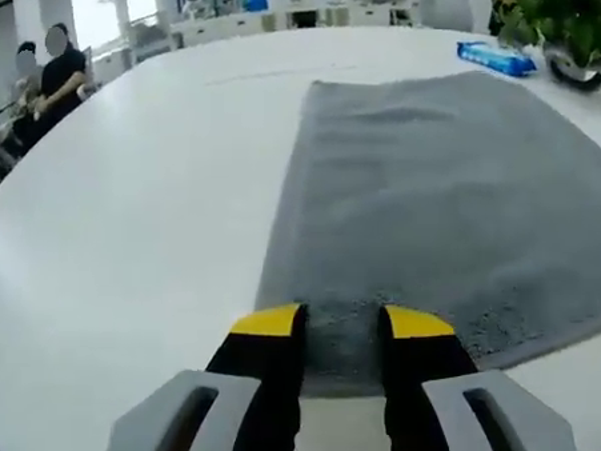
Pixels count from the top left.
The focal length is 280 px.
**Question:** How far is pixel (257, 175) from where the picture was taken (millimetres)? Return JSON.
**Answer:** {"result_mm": 212}

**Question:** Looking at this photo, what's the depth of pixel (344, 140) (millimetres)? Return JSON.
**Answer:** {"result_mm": 229}

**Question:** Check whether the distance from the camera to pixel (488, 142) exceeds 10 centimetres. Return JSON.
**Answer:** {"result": true}

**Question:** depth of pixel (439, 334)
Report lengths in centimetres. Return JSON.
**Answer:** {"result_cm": 8}

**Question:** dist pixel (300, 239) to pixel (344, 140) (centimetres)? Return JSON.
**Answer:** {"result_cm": 11}

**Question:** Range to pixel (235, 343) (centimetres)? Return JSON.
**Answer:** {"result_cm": 9}

